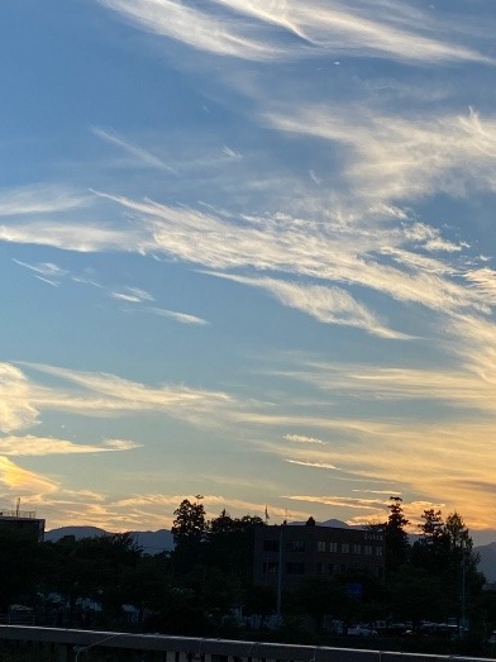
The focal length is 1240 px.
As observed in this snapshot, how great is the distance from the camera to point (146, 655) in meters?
13.0

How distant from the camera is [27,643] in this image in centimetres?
1418

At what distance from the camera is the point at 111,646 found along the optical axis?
13132 mm

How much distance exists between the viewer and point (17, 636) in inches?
550

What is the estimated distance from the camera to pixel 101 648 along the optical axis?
13553 mm
